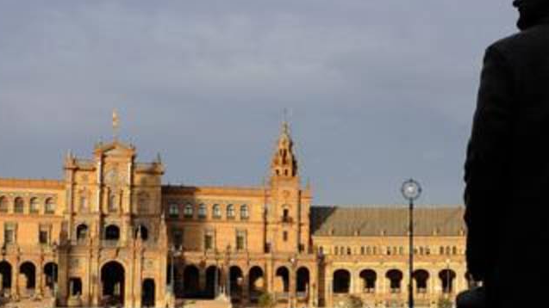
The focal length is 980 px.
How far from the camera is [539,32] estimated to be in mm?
3819

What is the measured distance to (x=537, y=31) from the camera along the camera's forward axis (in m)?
3.82

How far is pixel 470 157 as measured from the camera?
12.1ft

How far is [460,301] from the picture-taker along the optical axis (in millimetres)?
3762
